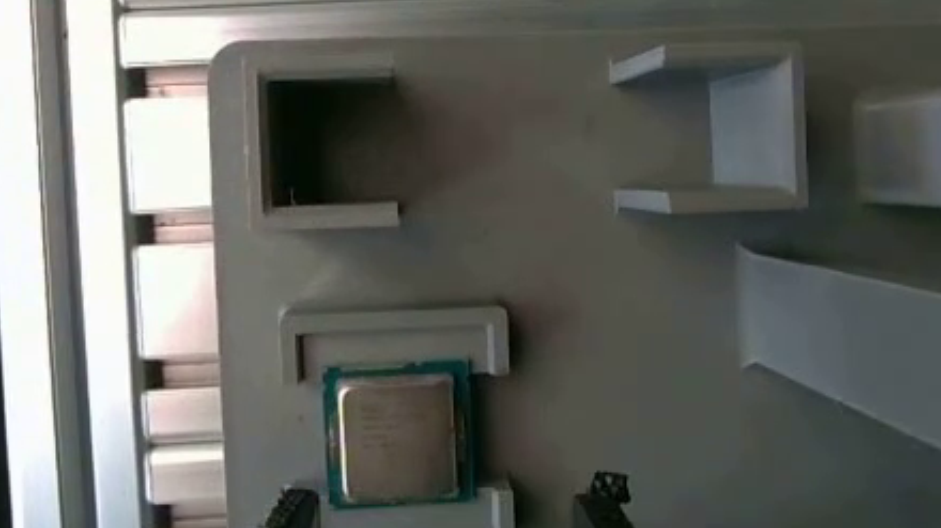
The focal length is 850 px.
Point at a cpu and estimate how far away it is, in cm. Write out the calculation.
Position in the image: (398, 432)
Opposite edges: (326, 438), (474, 430)
Size in the image = sqrt((474 - 326)^2 + (438 - 430)^2) = 148 px
True size: about 3.8 cm
Distance = focal length * true size / size in the image = 850 * 3.8 / 148 = 21.8 cm
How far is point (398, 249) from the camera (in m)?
0.227
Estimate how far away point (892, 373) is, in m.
0.170
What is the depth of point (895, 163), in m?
0.218
